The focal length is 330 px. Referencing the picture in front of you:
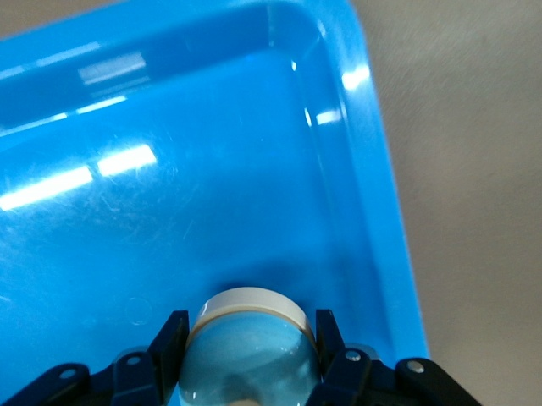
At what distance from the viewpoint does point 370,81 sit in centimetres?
12.4

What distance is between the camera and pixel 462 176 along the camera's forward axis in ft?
0.527

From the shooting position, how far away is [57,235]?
173 millimetres

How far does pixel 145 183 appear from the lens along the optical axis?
0.164 m

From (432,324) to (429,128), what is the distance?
104mm

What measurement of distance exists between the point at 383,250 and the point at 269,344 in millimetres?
59

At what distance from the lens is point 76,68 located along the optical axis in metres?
0.135

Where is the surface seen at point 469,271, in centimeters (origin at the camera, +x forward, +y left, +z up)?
(17.0, -10.3, -3.5)

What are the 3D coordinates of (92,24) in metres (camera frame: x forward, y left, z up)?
(0.124, 0.069, 0.069)

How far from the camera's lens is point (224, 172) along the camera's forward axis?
0.161 m

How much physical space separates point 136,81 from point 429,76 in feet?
0.448

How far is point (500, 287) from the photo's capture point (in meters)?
0.171

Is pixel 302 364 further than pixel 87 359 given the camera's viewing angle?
No

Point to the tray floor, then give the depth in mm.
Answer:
[212,170], 161 mm

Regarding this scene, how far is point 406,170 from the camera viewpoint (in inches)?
6.33

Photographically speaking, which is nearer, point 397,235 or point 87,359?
point 397,235

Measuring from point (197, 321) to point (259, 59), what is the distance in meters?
0.118

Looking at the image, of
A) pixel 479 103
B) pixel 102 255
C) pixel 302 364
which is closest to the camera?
pixel 302 364

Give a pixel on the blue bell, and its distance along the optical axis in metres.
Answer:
(249, 355), 0.118 metres
